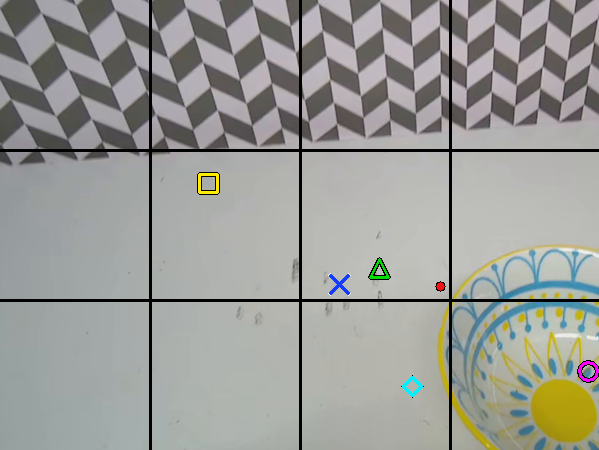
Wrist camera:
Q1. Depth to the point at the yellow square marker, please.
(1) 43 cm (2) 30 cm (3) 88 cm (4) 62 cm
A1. 1

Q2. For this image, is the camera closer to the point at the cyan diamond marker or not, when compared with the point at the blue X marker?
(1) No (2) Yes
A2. 2

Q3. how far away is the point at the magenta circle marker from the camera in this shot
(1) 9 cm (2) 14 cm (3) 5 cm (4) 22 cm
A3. 4

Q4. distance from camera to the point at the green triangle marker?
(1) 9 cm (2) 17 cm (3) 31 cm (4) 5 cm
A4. 3

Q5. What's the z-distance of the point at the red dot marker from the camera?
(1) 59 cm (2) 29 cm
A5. 2

